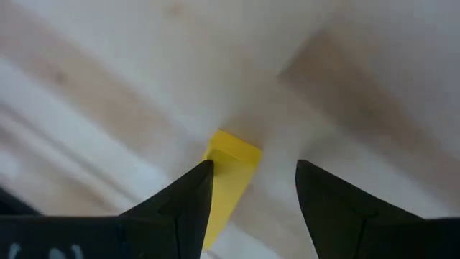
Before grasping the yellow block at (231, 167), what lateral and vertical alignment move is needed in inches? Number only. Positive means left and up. (+0.4, +0.1)
